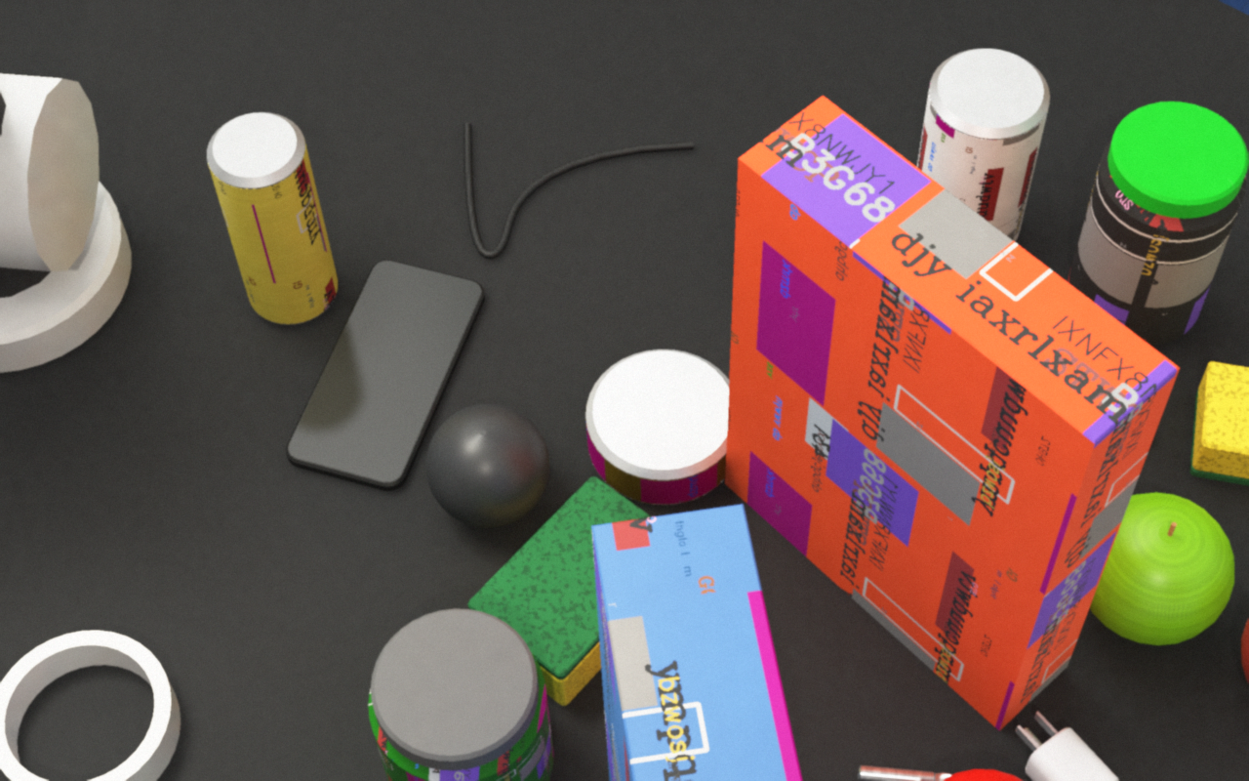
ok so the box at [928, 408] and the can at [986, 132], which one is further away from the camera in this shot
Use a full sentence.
Checking the box at [928, 408] against the can at [986, 132], the farther from the camera turns out to be the can.
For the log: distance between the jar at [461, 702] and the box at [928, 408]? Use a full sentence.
The real-world distance between the jar at [461, 702] and the box at [928, 408] is approximately 25.8 centimetres.
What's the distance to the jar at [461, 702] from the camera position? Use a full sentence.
The jar at [461, 702] has a depth from the camera of 93.7 centimetres.
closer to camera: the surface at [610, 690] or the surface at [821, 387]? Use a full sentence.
Between the surface at [610, 690] and the surface at [821, 387], the one more in the foreground is the surface at [610, 690].
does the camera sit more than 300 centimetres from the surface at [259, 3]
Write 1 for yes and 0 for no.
0
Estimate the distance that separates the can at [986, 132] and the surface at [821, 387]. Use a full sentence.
The vector from the can at [986, 132] to the surface at [821, 387] has a length of 22.3 centimetres.
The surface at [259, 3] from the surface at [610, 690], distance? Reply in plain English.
Straight-line distance, the surface at [259, 3] to the surface at [610, 690]: 66.6 centimetres.
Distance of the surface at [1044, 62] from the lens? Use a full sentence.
The estimated depth of the surface at [1044, 62] from the camera is 127.5 centimetres.
